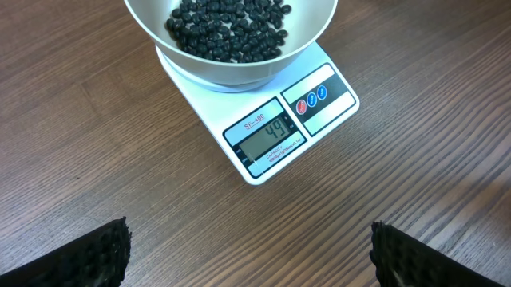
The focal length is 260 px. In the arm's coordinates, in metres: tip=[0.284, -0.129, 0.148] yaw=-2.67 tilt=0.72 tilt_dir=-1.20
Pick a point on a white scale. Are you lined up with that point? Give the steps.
White scale: at (267, 120)
Going straight down, the gripper lands at: (240, 221)
Offset right in the picture ≈ 0.023 m
Offset up in the picture ≈ 0.097 m
Picture right, in the arm's axes = (cos(yaw), sin(yaw)) = (cos(-2.67), sin(-2.67)) = (-0.891, -0.454)
Picture up, in the arm's axes = (-sin(yaw), cos(yaw)) = (0.454, -0.891)
Move = offset right * picture right + offset up * picture up = 0.023 * (-0.891, -0.454) + 0.097 * (0.454, -0.891) = (0.024, -0.097) m
Goal = tip + move = (0.284, -0.129) + (0.024, -0.097) = (0.308, -0.226) m
Distance to move = sqrt(0.024^2 + (-0.097)^2) = 0.100 m
Lined up (within 0.02 m)? 0.100 >= 0.02, so no
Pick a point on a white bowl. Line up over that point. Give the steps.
White bowl: at (307, 20)
Going straight down, the gripper lands at: (240, 221)
Offset right in the picture ≈ 0.055 m
Offset up in the picture ≈ 0.180 m
Picture right, in the arm's axes = (cos(yaw), sin(yaw)) = (cos(-2.67), sin(-2.67)) = (-0.891, -0.454)
Picture up, in the arm's axes = (-sin(yaw), cos(yaw)) = (0.454, -0.891)
Move = offset right * picture right + offset up * picture up = 0.055 * (-0.891, -0.454) + 0.180 * (0.454, -0.891) = (0.033, -0.185) m
Goal = tip + move = (0.284, -0.129) + (0.033, -0.185) = (0.317, -0.314) m
Distance to move = sqrt(0.033^2 + (-0.185)^2) = 0.188 m
Already lined up (within 0.02 m)? 0.188 >= 0.02, so no
